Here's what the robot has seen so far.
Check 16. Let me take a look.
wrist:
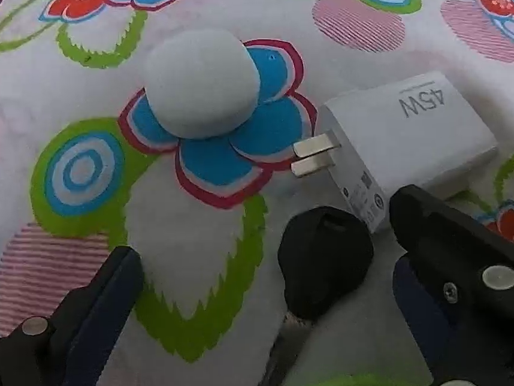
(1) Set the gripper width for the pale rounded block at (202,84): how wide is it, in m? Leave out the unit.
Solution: 0.046
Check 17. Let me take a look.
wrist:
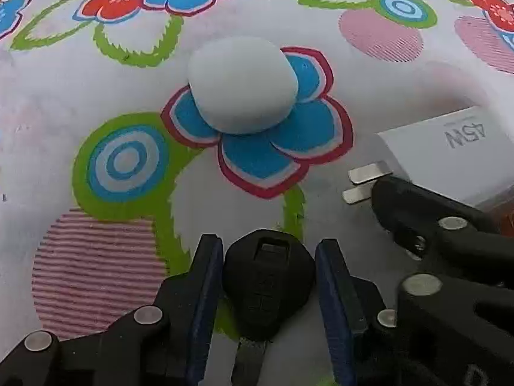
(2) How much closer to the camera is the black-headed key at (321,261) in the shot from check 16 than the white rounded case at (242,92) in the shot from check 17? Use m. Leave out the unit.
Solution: 0.039
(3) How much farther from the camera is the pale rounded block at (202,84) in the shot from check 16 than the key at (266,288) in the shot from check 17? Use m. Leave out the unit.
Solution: 0.028
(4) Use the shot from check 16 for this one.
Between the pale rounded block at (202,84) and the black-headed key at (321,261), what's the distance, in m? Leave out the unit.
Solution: 0.079
